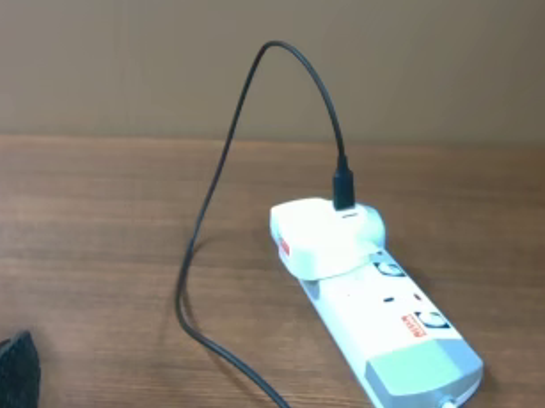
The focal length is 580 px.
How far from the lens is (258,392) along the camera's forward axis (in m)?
0.33

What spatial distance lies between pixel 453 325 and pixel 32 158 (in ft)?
1.48

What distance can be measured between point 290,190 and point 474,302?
20.6 centimetres

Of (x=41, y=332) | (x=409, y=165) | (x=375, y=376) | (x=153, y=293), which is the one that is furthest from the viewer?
(x=409, y=165)

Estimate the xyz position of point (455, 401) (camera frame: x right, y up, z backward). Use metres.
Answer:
(0.098, -0.105, -0.309)

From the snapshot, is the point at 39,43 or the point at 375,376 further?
the point at 39,43

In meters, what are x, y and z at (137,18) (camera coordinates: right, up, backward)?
(-0.141, 0.196, -0.604)

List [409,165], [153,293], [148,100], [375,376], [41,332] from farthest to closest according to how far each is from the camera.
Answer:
[148,100], [409,165], [153,293], [41,332], [375,376]

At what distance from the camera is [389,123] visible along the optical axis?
64.0 centimetres

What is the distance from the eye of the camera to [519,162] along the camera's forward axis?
0.59 metres

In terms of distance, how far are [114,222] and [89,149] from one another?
6.41 inches

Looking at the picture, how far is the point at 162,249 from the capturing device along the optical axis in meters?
0.46

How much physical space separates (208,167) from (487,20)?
32.8cm

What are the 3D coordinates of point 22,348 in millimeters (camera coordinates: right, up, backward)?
(-39, -23, -96)

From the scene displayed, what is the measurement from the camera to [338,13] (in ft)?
1.91

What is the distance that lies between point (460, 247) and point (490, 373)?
136mm

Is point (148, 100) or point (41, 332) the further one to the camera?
point (148, 100)

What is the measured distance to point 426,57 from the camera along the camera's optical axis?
0.60 metres

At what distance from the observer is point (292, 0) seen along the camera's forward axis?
0.58m

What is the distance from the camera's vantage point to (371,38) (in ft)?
1.95

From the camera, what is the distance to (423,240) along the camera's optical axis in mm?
466

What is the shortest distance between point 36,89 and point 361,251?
44.6cm

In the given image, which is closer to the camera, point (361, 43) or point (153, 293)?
point (153, 293)
